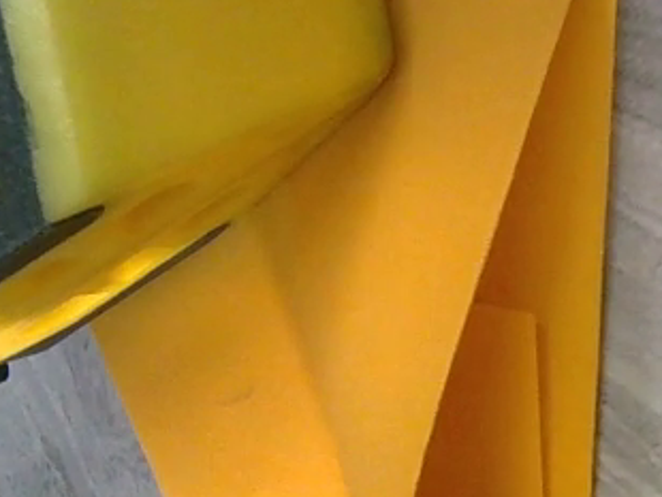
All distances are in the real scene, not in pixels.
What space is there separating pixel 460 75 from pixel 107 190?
37mm

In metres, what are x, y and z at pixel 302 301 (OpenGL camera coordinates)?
(-0.004, -0.007, -0.107)

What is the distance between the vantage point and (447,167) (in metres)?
0.087

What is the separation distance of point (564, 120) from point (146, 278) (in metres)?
0.061

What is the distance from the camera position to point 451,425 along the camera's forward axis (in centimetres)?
8.8

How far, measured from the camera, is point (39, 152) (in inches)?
2.65

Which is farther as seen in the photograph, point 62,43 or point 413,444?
point 413,444

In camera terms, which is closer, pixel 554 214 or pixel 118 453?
pixel 554 214

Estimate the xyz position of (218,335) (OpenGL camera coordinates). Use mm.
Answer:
(-16, -13, -123)

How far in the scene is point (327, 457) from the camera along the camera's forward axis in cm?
10.6

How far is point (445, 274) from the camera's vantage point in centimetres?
8.8

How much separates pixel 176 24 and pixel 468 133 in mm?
30

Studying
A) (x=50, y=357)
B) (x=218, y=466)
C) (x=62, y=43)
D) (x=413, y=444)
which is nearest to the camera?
(x=62, y=43)

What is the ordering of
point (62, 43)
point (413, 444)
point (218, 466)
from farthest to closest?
1. point (218, 466)
2. point (413, 444)
3. point (62, 43)

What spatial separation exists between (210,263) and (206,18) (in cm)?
5.3

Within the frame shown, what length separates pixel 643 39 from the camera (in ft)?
0.232

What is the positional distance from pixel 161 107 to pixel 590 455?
0.162 feet

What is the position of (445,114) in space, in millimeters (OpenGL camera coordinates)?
(12, 14, -86)

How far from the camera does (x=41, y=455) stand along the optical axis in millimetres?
180

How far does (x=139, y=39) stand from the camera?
71 millimetres

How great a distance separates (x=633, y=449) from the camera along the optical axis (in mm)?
73

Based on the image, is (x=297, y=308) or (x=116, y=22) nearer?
(x=116, y=22)
